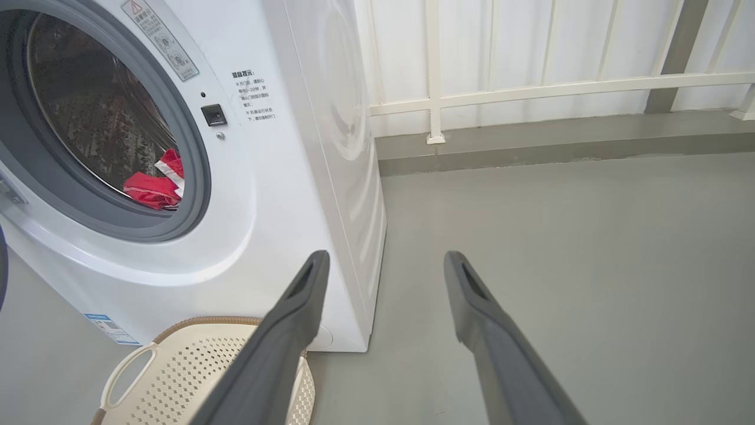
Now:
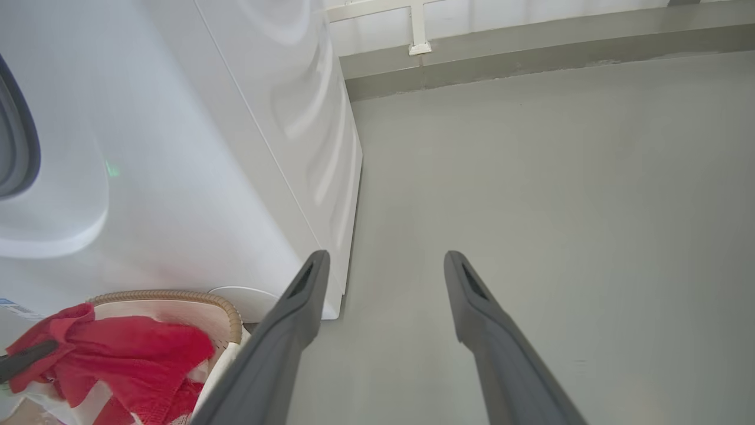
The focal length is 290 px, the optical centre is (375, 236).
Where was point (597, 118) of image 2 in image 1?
[579, 206]
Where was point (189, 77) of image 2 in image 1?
[318, 198]
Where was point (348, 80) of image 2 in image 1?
[379, 161]
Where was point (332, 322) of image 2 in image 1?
[360, 356]
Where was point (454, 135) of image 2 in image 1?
[462, 212]
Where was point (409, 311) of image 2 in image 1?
[422, 352]
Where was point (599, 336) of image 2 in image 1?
[569, 380]
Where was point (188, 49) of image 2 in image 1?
[320, 184]
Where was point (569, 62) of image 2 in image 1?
[558, 157]
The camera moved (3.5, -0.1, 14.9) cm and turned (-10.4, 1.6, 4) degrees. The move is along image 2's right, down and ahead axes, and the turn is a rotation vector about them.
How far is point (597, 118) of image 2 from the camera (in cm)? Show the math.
Match in image 1: (579, 206)
Lens distortion: too large to triangulate
Depth by eye ≈ 65.0 cm
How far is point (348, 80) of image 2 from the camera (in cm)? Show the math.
Match in image 1: (379, 161)
Lens distortion: small
Corrected for the turn = (379, 161) rotated by (10.4, -1.6, -4) degrees = (363, 102)
Parallax in y = 102 − 80 = 22 px
Pixels from centre = 102 − 236 = -134 px
Depth = (focal length × move down − pixels from centre × move ahead) / parallax = (290 × (-0.1) − (-134) × 14.9) / 22 = (-29 − (-1996.6)) / 22 = 1967.6 / 22 = 89.4 cm
